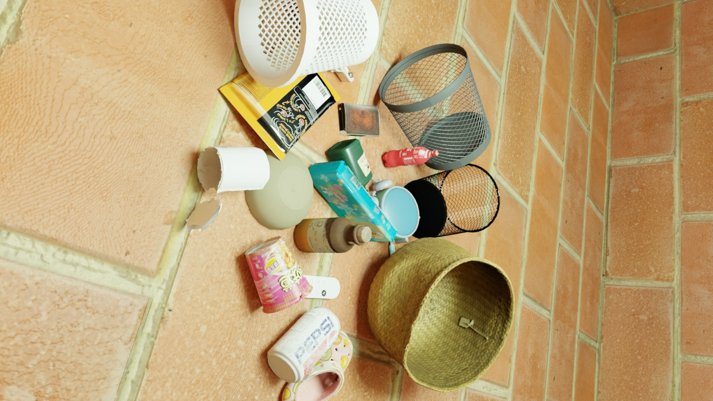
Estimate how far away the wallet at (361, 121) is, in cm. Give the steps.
Edges: (338, 119), (379, 119)
Actual span ≈ 9.2 cm
Span in the image = 379 − 338 = 41 px
Focal length ≈ 510 px
Distance = focal length × actual span ÷ span in the image = 510 × 9.2 ÷ 41 = 114.4 cm
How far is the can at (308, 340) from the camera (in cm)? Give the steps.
Edges: (332, 312), (276, 376)
Actual span ≈ 15.6 cm
Span in the image = √((332 − 276)² + (376 − 312)²) = 85 px
Distance = focal length × actual span ÷ span in the image = 510 × 15.6 ÷ 85 = 93.6 cm
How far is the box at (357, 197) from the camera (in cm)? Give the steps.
Edges: (319, 163), (384, 242)
Actual span ≈ 21.1 cm
Span in the image = √((384 − 319)² + (242 − 163)²) = 102 px
Distance = focal length × actual span ÷ span in the image = 510 × 21.1 ÷ 102 = 105.5 cm
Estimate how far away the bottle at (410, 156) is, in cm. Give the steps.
Edges: (382, 159), (438, 153)
Actual span ≈ 13.2 cm
Span in the image = √((438 − 382)² + (159 − 153)²) = 56 px
Distance = focal length × actual span ÷ span in the image = 510 × 13.2 ÷ 56 = 120.2 cm
